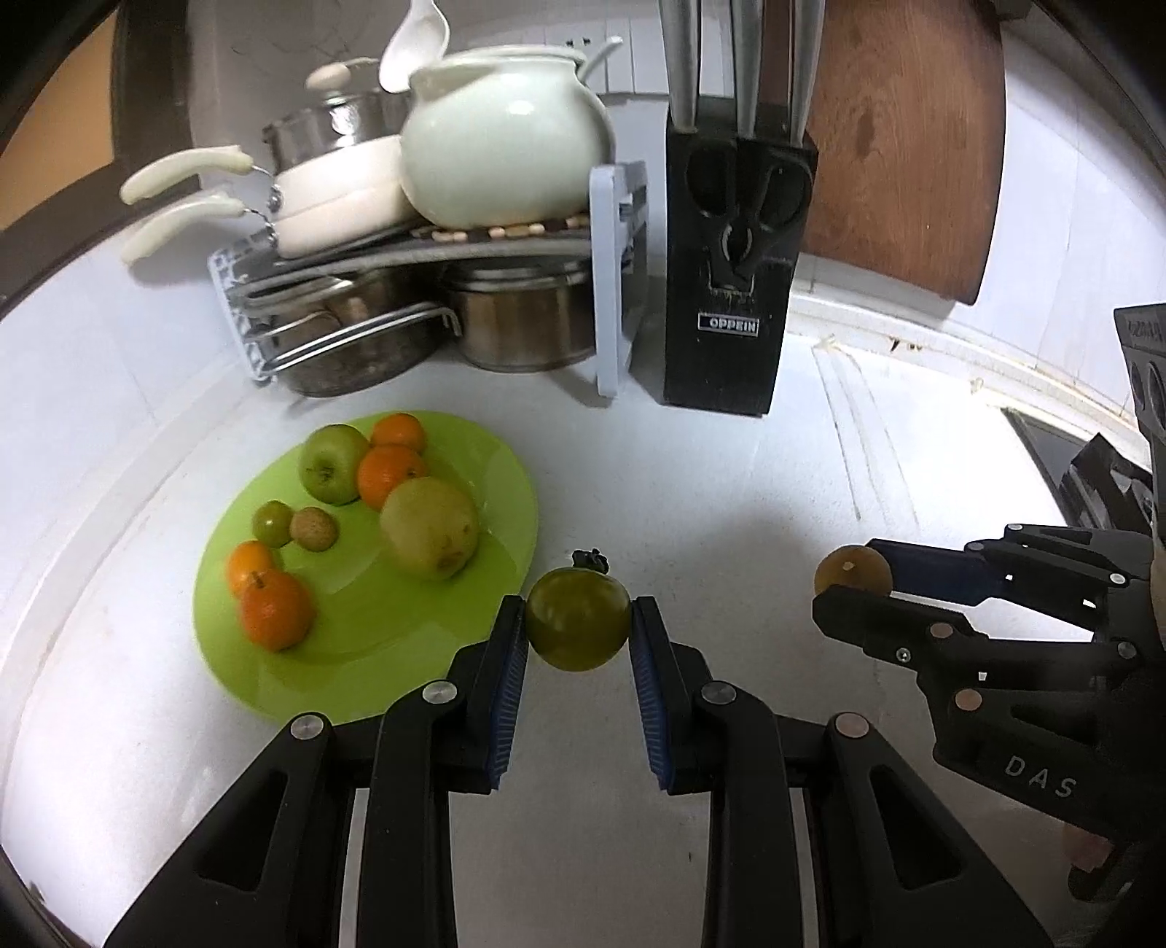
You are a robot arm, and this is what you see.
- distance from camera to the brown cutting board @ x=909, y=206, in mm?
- The camera is 264 millimetres from the brown cutting board @ x=909, y=206.
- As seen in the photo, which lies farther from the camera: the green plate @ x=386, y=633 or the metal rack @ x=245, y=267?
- It's the metal rack.
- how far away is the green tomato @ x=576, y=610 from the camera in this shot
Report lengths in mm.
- Its depth is about 106 millimetres.
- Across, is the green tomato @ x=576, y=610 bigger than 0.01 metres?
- yep
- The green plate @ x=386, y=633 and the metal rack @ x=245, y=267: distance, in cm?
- That's roughly 40.2 centimetres.
